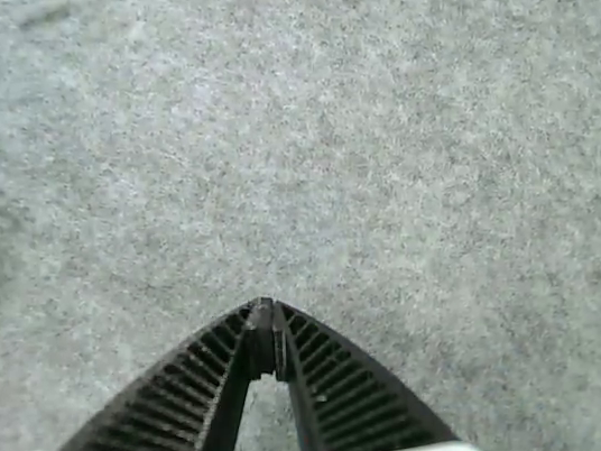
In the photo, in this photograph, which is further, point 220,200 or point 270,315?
point 220,200

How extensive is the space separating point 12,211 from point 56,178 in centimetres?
1.6

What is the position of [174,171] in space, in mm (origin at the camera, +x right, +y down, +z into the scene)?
(-42, -18, 171)

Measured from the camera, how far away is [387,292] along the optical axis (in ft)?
0.55

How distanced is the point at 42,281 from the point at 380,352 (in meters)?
0.11

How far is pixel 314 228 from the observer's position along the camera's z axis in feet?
0.56

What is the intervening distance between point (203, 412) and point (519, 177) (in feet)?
0.48

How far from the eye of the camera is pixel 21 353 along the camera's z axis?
149mm

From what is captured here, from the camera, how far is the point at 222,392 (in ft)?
0.32

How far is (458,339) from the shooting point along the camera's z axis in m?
0.17

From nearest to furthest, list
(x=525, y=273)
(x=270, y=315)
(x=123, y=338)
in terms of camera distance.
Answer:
(x=270, y=315)
(x=123, y=338)
(x=525, y=273)

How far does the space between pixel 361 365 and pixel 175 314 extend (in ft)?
0.25

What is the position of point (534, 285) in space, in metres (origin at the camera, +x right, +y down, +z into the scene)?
(0.080, 0.020, 0.176)

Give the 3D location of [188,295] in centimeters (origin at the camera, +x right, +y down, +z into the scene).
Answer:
(-3.5, 2.2, 16.0)

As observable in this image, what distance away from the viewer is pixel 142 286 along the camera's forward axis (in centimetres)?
15.9

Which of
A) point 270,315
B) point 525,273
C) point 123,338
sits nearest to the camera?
point 270,315

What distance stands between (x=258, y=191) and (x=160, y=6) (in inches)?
3.14

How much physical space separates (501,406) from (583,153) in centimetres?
10.0

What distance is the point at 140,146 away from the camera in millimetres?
172

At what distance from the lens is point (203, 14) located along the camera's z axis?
18.9cm

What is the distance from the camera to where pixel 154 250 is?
162mm

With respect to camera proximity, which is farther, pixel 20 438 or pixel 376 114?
pixel 376 114

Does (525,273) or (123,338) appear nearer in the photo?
(123,338)
